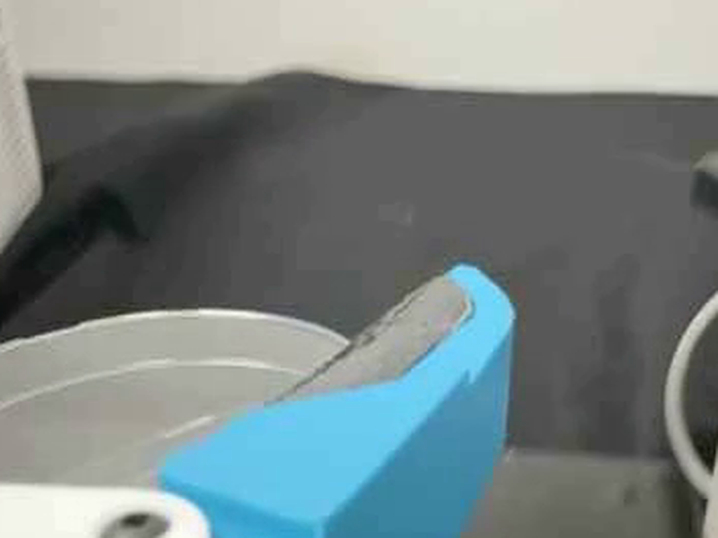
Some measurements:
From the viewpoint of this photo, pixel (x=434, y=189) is 27 inches away.
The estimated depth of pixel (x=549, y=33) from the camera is 36 inches.
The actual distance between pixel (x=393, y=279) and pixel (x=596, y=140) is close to 12 inches.
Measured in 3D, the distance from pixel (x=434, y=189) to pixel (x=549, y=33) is 13 inches.
